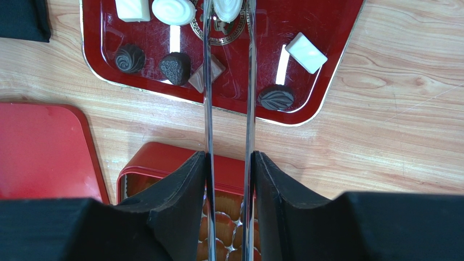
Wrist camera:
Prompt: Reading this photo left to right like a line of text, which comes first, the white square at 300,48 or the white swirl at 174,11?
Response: the white swirl

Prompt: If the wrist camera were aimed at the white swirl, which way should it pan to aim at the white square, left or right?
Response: right

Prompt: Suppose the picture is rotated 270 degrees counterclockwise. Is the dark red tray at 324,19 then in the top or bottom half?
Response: bottom

